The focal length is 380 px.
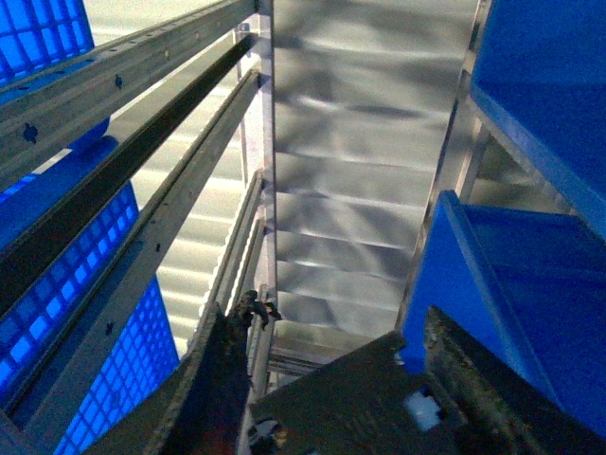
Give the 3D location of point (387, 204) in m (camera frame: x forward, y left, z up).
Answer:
(1.077, -0.242, 0.078)

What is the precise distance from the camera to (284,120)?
979 millimetres

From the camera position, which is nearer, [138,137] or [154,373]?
[138,137]

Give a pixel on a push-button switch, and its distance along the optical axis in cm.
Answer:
[350,409], 7.9 cm

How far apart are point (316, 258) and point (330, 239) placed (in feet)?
0.290

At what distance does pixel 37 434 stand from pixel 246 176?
853mm

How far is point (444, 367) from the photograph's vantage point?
0.082 metres

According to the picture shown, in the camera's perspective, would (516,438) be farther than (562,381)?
No

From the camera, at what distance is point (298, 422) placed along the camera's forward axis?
7.8 centimetres

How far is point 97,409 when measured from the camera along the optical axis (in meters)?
0.349

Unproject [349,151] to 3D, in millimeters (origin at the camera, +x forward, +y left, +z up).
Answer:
(1007, -125, 215)

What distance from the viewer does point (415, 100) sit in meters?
0.900

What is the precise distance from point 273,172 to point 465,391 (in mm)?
961

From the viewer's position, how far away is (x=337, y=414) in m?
0.078

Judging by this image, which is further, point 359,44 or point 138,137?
point 359,44

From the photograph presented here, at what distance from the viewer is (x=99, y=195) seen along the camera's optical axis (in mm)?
319

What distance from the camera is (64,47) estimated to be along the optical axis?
29.0cm

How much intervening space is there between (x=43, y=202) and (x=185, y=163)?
24.5cm
